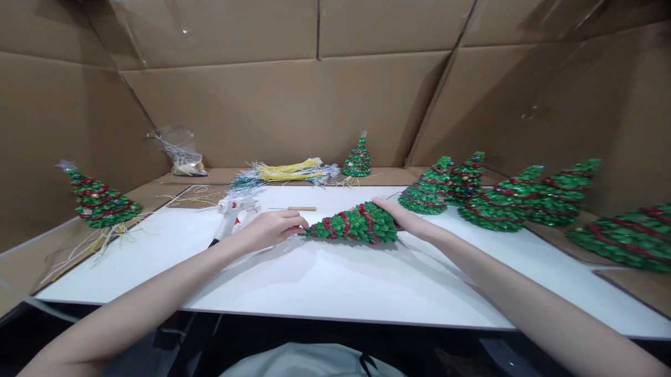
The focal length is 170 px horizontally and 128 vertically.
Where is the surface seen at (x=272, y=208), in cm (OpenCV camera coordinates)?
(-16.8, 7.2, 43.9)

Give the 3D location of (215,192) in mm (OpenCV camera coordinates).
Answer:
(-367, 16, 468)

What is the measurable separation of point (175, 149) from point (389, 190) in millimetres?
790

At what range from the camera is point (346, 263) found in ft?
1.029

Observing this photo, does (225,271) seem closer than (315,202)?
Yes

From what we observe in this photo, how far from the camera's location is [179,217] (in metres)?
0.348

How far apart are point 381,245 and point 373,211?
0.102 m

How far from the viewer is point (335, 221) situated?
33.0cm

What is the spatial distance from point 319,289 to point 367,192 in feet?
1.190

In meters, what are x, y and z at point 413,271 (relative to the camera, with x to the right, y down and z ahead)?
(0.119, 0.176, 0.322)

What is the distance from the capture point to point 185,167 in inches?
20.94

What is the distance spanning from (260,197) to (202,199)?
0.170 m

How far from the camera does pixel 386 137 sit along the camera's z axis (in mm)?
674

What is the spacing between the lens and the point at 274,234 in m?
0.260

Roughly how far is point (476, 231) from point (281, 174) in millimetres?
498

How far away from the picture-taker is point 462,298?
293mm

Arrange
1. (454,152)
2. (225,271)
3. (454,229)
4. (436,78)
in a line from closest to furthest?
(225,271) → (454,229) → (436,78) → (454,152)

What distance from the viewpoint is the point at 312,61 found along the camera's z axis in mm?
474

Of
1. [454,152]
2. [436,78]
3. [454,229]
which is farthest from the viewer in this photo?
[454,152]

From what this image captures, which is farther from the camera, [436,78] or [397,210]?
[436,78]

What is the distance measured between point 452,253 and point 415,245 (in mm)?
83

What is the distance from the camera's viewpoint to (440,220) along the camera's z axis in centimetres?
45.8

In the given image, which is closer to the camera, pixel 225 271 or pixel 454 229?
pixel 225 271
